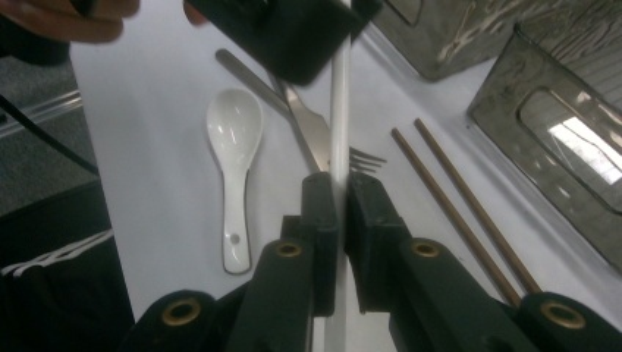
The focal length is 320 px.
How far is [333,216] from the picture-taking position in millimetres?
78

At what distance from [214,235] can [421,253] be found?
167 millimetres

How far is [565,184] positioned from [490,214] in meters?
0.046

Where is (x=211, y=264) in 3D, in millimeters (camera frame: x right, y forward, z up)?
(-62, 201, -55)

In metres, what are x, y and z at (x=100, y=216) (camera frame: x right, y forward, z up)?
(-0.225, 0.340, -0.042)

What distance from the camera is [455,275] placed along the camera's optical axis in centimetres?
6.1

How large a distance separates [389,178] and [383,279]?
0.157 meters

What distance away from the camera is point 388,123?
0.816 feet

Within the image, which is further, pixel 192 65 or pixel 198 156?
pixel 192 65

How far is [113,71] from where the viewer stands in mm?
284

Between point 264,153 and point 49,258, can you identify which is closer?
point 264,153

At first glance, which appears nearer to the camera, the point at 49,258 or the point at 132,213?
the point at 132,213

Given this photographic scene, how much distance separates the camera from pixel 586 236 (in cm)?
19.7

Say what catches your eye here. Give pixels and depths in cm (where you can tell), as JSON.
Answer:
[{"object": "fork", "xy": [361, 159], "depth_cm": 23.4}, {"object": "white chopstick", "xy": [338, 110]}, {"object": "white spoon", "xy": [232, 138], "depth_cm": 23.3}]

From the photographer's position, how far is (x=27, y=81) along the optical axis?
1251 mm

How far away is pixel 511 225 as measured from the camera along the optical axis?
207 mm

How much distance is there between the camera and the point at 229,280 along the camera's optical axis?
196 mm

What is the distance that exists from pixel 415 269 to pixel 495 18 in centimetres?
23.9
